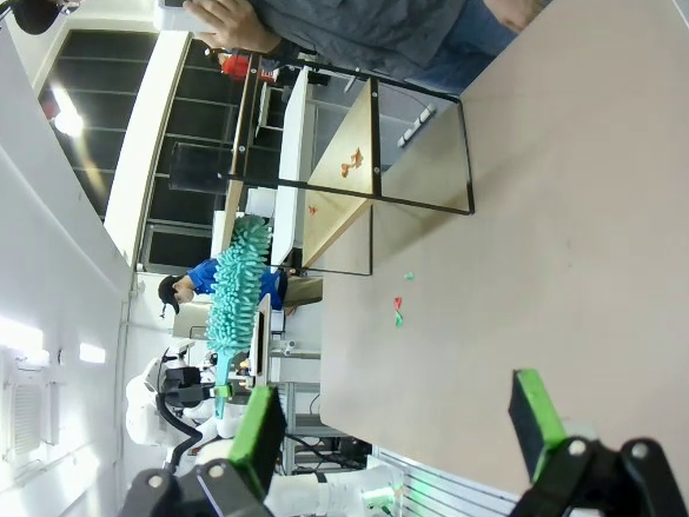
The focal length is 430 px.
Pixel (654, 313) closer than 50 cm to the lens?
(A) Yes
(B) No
A

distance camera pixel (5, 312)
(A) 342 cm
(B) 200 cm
B

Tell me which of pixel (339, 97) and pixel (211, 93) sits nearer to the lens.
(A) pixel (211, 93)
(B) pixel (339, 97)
B

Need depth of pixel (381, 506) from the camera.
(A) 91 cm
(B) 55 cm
A

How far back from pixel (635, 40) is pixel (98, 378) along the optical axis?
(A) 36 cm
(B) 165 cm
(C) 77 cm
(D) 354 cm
D

